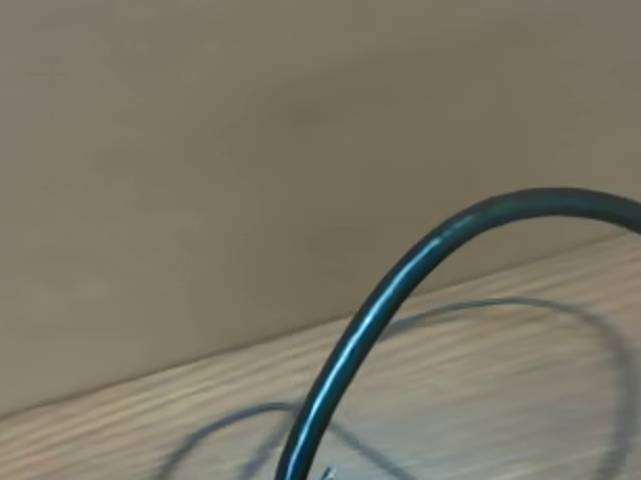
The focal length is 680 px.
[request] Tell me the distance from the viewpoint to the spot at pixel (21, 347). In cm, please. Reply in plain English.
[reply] Along the camera's viewing axis, the spot at pixel (21, 347) is 42.9 cm out.
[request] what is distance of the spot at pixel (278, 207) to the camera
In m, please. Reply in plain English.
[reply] The camera sees the spot at pixel (278, 207) at a depth of 0.397 m.
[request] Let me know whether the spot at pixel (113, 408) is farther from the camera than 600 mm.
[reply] no
